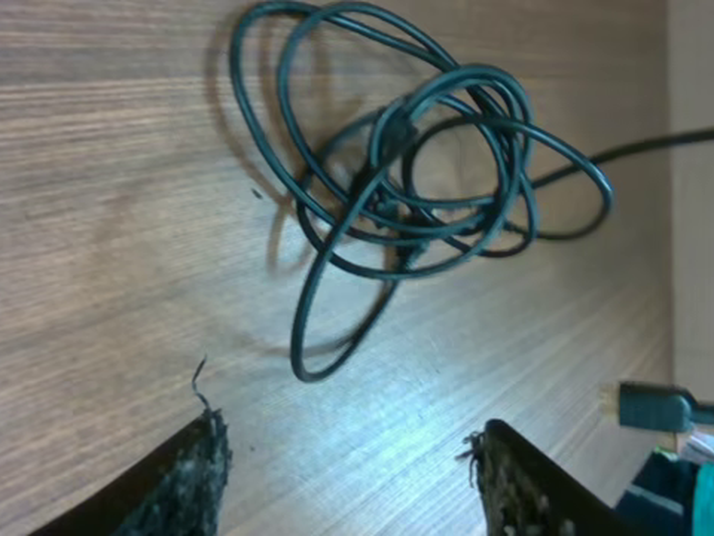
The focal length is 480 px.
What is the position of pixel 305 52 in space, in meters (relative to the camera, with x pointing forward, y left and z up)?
(0.270, 0.029, 0.121)

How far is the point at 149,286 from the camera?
8.82 inches

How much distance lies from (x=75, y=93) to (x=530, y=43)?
365 millimetres

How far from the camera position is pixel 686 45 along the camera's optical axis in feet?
2.029

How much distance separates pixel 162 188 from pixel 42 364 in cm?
9.0

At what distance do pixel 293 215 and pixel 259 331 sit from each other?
6.7 cm

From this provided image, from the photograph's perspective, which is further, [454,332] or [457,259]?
[454,332]

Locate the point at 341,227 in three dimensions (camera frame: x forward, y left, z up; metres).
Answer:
(0.254, 0.008, 0.021)

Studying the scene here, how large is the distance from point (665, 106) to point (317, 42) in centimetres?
57.2

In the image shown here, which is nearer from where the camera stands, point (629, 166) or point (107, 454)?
point (107, 454)

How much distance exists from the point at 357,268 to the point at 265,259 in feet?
0.179

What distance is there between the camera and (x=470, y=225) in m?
0.304

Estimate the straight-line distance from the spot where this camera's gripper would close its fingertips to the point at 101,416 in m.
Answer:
0.168

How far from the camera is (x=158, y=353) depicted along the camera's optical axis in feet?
0.750

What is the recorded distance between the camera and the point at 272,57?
0.845ft

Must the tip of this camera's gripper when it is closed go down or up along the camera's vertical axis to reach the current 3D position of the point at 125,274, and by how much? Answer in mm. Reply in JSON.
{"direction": "up", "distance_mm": 31}

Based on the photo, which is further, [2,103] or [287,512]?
[287,512]

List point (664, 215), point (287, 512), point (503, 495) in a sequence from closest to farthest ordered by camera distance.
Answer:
point (503, 495), point (287, 512), point (664, 215)

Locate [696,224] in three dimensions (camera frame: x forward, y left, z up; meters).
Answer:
(0.671, -0.479, 0.062)

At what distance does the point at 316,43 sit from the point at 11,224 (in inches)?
7.07

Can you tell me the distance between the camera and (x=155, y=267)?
22.5 cm

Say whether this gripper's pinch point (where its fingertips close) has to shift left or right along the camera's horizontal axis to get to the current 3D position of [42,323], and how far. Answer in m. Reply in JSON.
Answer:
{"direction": "left", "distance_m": 0.129}

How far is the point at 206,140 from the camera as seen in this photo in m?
0.237

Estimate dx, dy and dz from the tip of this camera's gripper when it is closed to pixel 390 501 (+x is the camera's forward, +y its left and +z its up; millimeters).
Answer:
(244, -24, -131)

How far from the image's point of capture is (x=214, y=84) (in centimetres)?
23.8

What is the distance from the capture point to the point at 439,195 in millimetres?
352

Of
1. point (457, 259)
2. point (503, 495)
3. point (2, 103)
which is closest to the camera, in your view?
point (503, 495)
